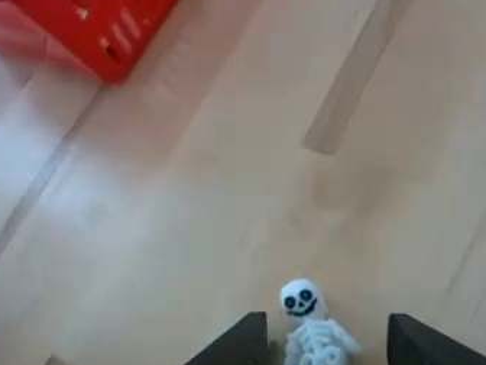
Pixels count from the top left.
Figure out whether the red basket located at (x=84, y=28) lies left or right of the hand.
left
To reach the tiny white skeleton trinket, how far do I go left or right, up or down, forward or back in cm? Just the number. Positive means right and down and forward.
(-0.1, +0.7, +0.6)
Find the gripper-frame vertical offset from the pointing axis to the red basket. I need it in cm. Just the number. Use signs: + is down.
-7.3
